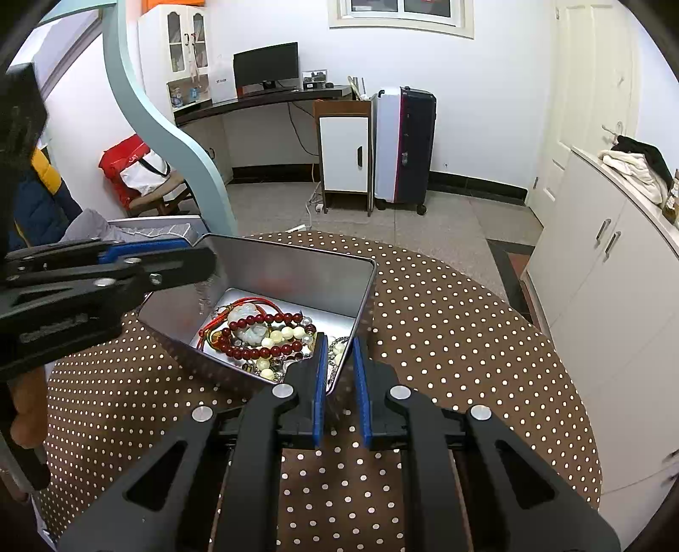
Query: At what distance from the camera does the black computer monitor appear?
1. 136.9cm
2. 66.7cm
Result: 1
